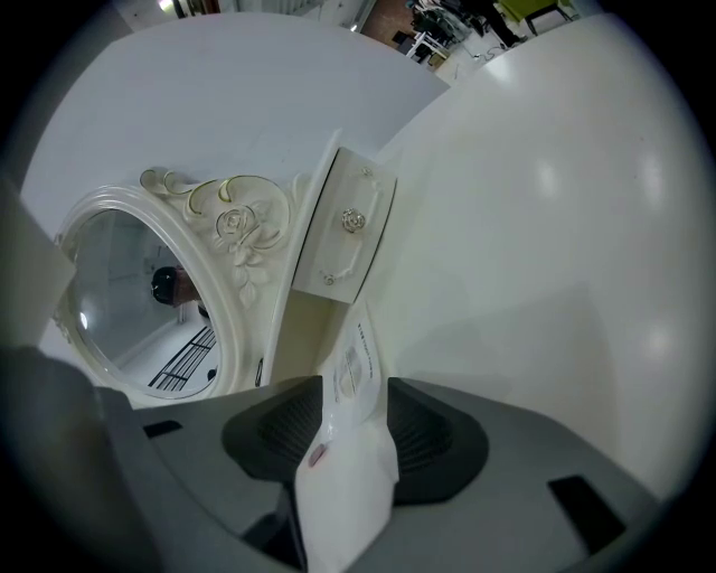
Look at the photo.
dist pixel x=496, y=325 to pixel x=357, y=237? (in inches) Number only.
6
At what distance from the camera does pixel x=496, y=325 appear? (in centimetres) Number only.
6
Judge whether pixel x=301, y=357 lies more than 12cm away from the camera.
yes
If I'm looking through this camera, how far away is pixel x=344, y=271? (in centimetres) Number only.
18
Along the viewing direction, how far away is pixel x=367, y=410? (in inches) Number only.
5
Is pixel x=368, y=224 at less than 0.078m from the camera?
no
